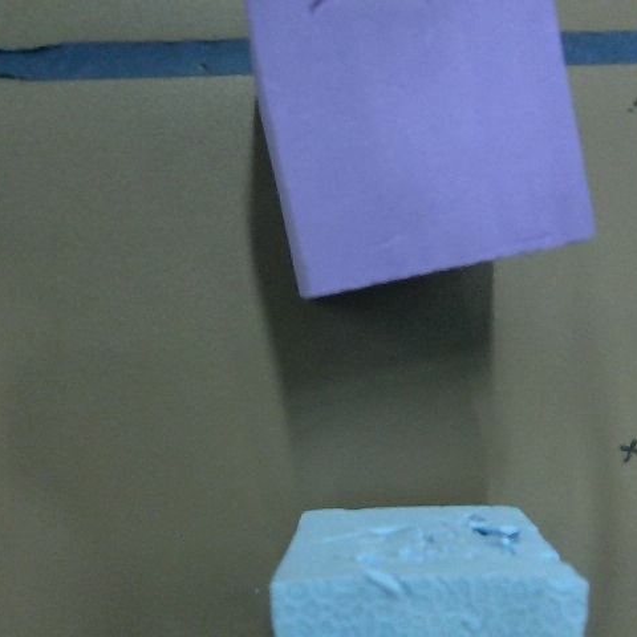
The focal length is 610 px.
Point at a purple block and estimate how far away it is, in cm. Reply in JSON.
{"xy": [421, 118], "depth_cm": 11.8}
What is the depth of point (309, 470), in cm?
17.7
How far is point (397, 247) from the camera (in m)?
0.119
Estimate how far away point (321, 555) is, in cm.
12.4
